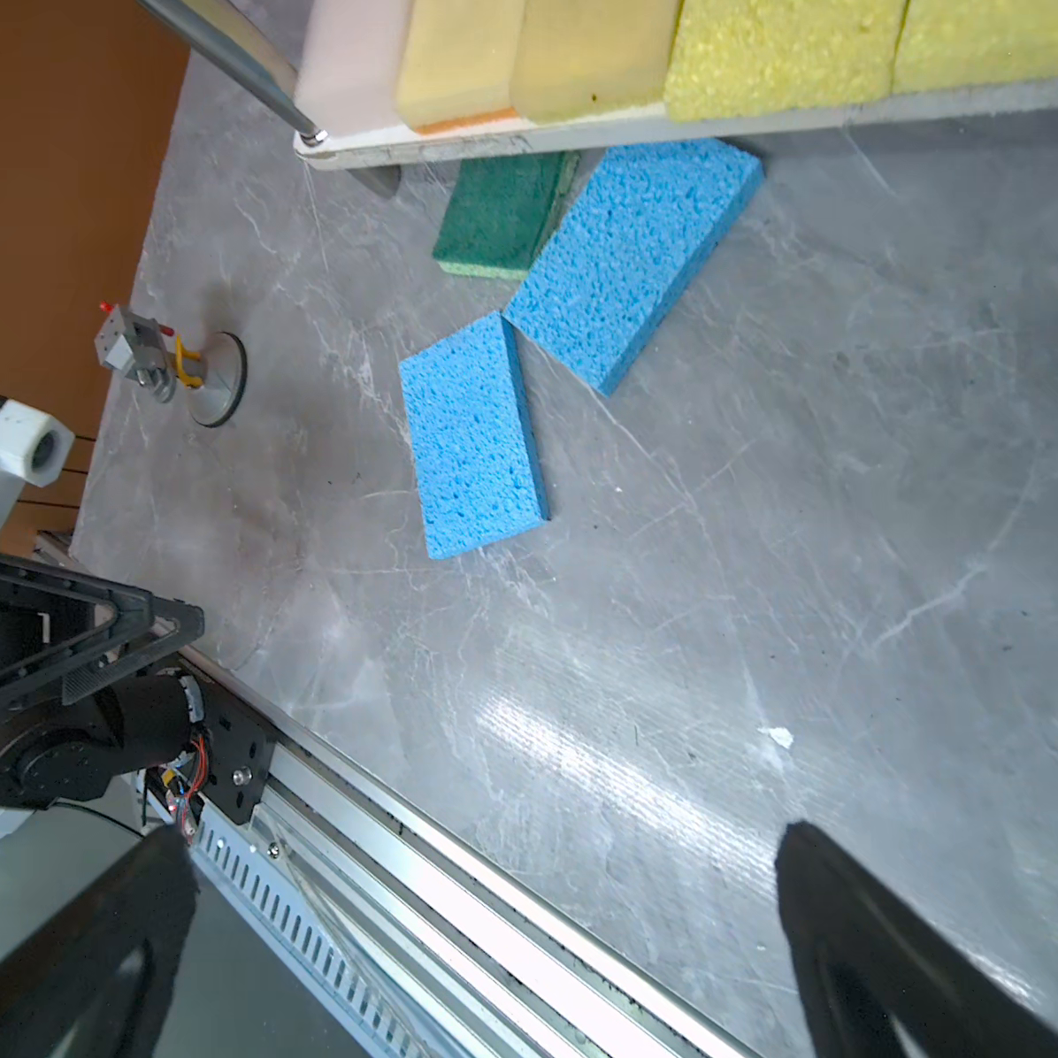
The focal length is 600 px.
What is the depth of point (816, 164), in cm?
27.6
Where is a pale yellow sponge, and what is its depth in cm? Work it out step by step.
Position in the image: (764, 57)
Edge pixels: (671, 60), (892, 60)
Apparent size = 892 - 671 = 221 px
Actual size ≈ 7.5 cm
Distance from the camera = focal length · actual size / apparent size = 600 · 7.5 / 221 = 20.4 cm
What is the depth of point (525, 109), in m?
0.269
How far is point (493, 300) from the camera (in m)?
0.363
